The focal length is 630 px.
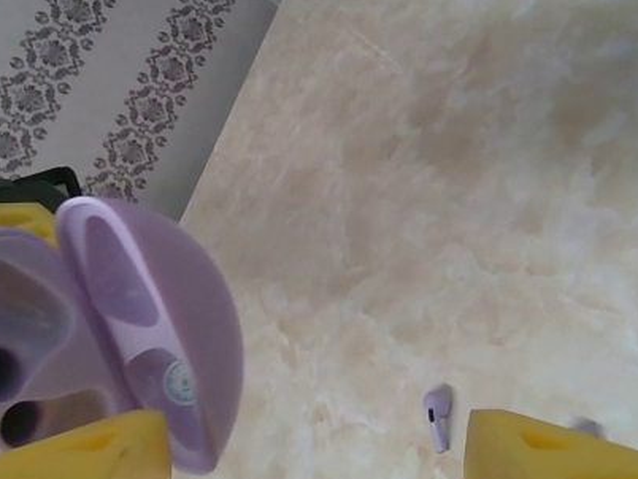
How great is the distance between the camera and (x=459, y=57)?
47.5cm

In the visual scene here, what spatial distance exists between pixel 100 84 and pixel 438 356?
56.0 cm

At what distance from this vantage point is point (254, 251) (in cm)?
59.1

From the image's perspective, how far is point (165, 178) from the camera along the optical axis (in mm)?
806

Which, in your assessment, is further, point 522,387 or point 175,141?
point 175,141

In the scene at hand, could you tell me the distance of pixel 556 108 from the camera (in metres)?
0.385

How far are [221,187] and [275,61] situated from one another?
0.547ft

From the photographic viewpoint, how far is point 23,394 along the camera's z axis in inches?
3.74

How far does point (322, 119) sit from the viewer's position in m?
0.593

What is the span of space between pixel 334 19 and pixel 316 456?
0.448 meters

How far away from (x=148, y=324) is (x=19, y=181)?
0.096 metres

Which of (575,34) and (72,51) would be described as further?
(72,51)

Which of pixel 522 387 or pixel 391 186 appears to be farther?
pixel 391 186

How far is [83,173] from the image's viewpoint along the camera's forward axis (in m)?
0.748

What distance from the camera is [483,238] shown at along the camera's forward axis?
0.390 metres

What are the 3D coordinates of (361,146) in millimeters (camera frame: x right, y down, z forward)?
(36, -79, 527)

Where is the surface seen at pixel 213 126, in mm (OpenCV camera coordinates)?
(-142, -153, 834)
